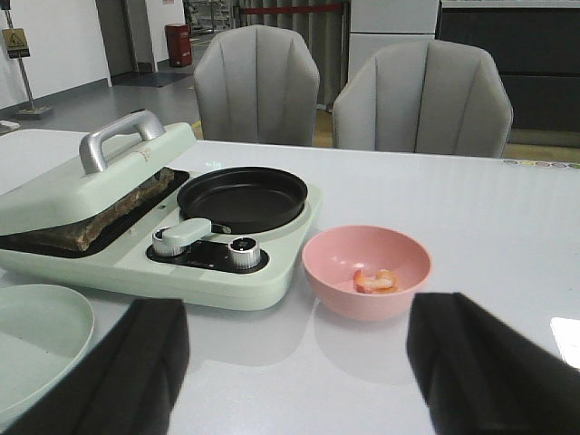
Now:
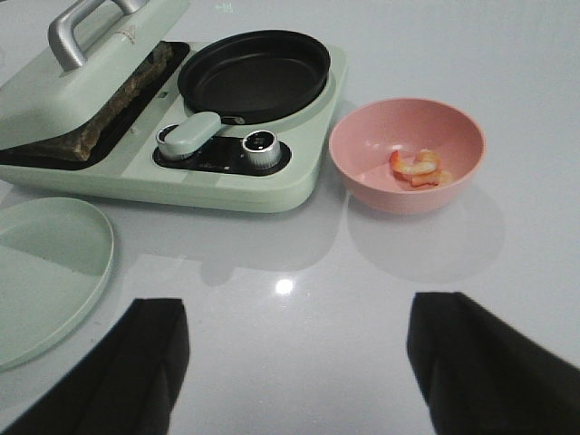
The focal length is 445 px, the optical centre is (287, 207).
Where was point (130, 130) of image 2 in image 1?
[129, 231]
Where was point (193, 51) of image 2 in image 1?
[193, 177]
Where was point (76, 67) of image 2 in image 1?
[97, 171]
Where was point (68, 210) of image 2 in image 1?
[54, 297]
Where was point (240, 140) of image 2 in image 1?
[225, 244]
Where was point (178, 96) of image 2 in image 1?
[175, 209]
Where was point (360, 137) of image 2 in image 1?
[329, 254]
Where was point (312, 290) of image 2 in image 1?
[276, 384]
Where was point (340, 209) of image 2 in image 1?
[308, 316]
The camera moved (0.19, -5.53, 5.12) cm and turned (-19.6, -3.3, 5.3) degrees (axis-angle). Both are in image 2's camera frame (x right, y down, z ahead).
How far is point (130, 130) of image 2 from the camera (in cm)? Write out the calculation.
Same point in image 1: (129, 231)
Lens distortion: small
Without the rotation = (129, 231) rotated by (19.6, 3.3, -5.3) degrees = (148, 90)
Shift in y = 90 - 130 = -40 px
Pixels from centre = 90 - 207 = -117 px
Depth = (focal length · move down - pixels from centre · move ahead) / shift = (445 · (-5.53) - (-117) · 5.12) / (-40) = (-2460.85 - (-599.04)) / (-40) = -1861.81 / (-40) = 46.5 cm
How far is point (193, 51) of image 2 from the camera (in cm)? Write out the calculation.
Same point in image 1: (193, 177)
Lens distortion: small
Without the rotation = (193, 177) rotated by (19.6, 3.3, -5.3) degrees = (203, 24)
Shift in y = 24 - 51 = -27 px
Pixels from centre = 24 - 207 = -183 px
Depth = (focal length · move down - pixels from centre · move ahead) / shift = (445 · (-5.53) - (-183) · 5.12) / (-27) = (-2460.85 - (-936.96)) / (-27) = -1523.89 / (-27) = 56.4 cm
